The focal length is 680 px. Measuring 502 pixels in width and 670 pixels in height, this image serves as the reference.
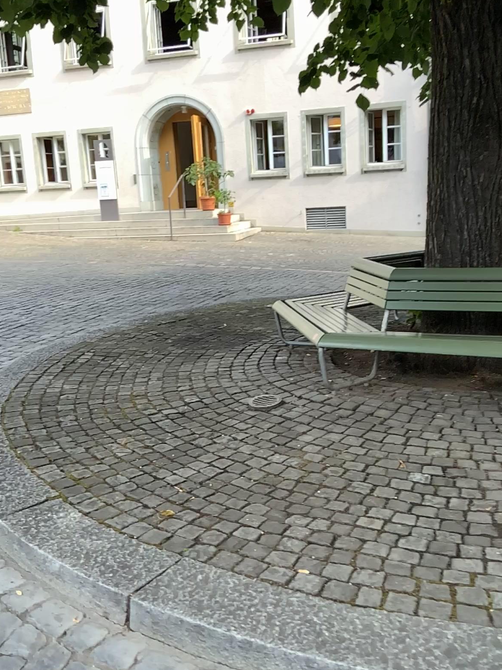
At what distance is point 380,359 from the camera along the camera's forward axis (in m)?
4.72

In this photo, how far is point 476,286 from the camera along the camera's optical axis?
4122 millimetres

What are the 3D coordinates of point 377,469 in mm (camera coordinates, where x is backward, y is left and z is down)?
(-3091, -570, 605)

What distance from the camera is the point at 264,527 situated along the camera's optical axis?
2615 mm

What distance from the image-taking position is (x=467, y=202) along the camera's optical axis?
441 centimetres

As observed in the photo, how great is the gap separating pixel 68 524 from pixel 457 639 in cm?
150

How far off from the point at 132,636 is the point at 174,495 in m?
0.81

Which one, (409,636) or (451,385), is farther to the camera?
(451,385)

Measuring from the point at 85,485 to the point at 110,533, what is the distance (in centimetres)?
49

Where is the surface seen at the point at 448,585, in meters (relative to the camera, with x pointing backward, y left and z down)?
(-2.20, -0.63, 0.80)

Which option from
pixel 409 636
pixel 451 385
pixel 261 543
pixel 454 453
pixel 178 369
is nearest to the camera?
pixel 409 636

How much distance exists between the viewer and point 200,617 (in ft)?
6.91

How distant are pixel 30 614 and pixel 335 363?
9.42 feet

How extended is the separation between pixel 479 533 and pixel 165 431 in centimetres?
179

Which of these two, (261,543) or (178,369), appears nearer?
(261,543)

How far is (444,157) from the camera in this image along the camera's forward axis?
442 cm

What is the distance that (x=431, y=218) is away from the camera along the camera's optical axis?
461 cm

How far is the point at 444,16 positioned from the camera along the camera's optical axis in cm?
429

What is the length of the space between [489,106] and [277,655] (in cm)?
359

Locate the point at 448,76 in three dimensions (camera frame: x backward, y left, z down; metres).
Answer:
(-4.32, -1.27, -1.66)

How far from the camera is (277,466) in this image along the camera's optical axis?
10.5ft

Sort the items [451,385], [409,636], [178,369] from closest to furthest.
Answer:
1. [409,636]
2. [451,385]
3. [178,369]
